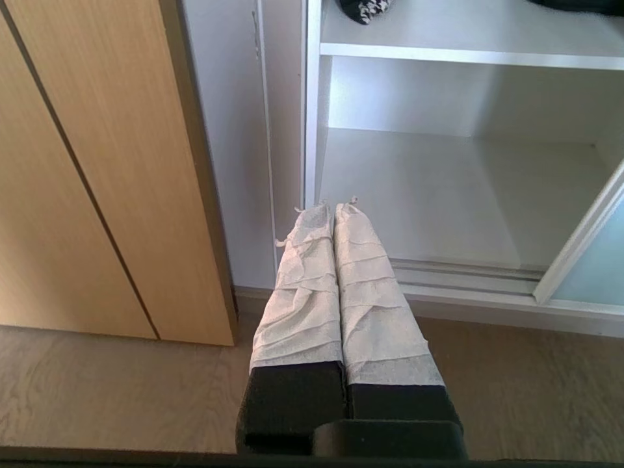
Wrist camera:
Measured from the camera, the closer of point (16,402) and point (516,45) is point (516,45).
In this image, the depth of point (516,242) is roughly 0.98 meters.
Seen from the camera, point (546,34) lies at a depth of 0.66 meters.
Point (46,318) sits 0.79 meters from the camera.
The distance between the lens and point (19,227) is 0.60 meters.
